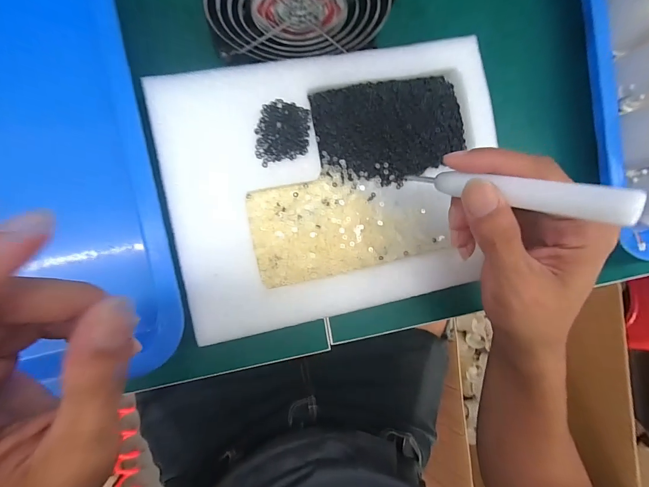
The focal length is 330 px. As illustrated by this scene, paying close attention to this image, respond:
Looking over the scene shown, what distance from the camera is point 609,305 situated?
2.236 feet

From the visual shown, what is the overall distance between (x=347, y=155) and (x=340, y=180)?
19 millimetres

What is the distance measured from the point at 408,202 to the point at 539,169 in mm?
105

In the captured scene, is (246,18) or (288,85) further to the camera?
(288,85)

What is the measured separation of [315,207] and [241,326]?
3.99 inches

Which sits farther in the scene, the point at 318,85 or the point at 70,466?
the point at 318,85

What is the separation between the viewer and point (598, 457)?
2.400 ft

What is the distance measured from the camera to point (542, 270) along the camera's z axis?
184 mm

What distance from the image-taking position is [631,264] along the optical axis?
0.316 metres

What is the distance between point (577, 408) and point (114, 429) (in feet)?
3.156

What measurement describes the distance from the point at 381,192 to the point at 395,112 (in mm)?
60

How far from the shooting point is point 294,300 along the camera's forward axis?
0.772 feet

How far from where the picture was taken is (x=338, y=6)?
0.691 ft

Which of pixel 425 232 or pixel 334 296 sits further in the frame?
pixel 425 232

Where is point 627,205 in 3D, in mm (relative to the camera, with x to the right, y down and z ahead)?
(131, -16, 145)

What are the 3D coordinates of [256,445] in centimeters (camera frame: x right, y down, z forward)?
(-8.0, 23.8, 39.4)

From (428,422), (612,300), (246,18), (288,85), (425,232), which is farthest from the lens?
(612,300)

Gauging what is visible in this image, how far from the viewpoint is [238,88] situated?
0.760 ft

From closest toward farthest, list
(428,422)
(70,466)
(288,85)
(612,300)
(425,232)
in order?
(70,466)
(288,85)
(425,232)
(428,422)
(612,300)

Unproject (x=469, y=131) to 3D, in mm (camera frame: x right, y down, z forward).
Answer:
(114, -88, 262)

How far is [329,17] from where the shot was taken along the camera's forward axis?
219 mm

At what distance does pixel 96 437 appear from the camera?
126 millimetres

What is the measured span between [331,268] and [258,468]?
26.6 cm
